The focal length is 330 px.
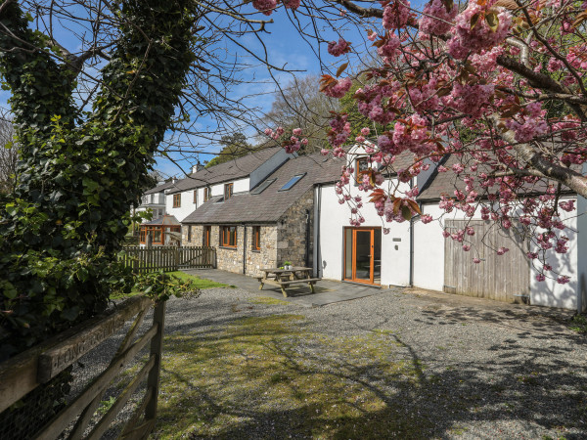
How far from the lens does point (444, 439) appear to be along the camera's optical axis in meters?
3.48

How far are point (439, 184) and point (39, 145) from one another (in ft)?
40.1

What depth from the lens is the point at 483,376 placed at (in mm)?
5090

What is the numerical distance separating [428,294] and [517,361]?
5498 mm

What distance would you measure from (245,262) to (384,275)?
7.16 meters

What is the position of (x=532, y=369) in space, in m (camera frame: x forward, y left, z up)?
(5.41, -3.90, -2.43)

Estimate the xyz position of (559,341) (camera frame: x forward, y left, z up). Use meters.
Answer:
(6.76, -5.42, -2.48)

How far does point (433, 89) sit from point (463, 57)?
0.72 m

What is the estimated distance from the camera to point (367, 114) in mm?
3555

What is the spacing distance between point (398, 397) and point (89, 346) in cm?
390

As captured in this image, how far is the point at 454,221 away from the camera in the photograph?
36.9 feet

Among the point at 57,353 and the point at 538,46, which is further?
the point at 538,46

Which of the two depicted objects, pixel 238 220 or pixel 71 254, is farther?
pixel 238 220

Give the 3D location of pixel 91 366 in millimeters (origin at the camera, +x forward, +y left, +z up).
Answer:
(5398, 3292, -2383)

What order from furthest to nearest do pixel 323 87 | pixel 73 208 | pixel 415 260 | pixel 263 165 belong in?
1. pixel 263 165
2. pixel 415 260
3. pixel 323 87
4. pixel 73 208

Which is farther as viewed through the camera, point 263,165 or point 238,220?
point 263,165

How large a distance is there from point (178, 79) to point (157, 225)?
2915cm

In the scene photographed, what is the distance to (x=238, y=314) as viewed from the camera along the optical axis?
8.84 m

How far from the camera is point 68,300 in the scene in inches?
80.2

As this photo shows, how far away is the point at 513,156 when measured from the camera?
611 centimetres

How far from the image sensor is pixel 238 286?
1323 cm

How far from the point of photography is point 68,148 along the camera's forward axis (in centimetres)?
242

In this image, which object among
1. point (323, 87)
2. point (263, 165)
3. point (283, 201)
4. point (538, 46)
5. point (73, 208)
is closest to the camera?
point (73, 208)
